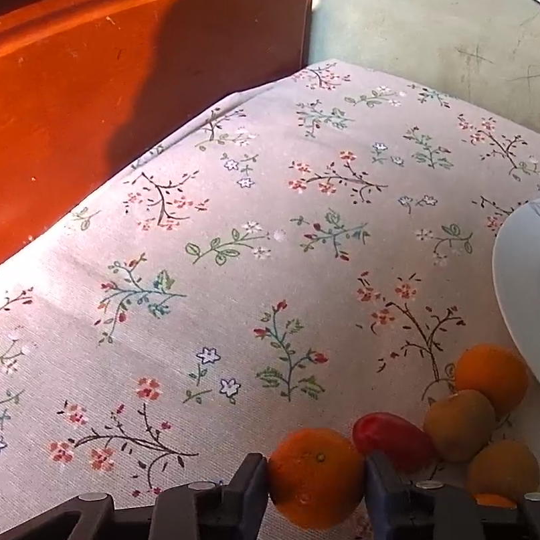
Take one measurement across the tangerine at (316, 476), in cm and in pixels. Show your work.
Actual size: about 3.1 cm
Endpoints: (316, 428), (316, 528)
Apparent size = 528 - 428 = 100 px
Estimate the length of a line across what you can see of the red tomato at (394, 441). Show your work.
Actual size: about 3.3 cm
Endpoints: (355, 423), (432, 459)
Apparent size = sqrt((432 - 355)^2 + (459 - 423)^2) = 85 px
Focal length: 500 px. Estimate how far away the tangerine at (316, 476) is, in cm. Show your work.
Depth = focal length * actual size / apparent size = 500 * 3.1 / 100 = 15.5 cm
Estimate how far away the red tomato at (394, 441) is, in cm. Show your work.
Depth = focal length * actual size / apparent size = 500 * 3.3 / 85 = 19.4 cm
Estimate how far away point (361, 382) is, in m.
0.211
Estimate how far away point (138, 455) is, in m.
0.179
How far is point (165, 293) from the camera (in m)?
0.229
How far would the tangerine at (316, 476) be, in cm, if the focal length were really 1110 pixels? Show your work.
Depth = focal length * actual size / apparent size = 1110 * 3.1 / 100 = 34.4 cm
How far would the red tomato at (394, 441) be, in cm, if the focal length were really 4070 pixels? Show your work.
Depth = focal length * actual size / apparent size = 4070 * 3.3 / 85 = 158.0 cm
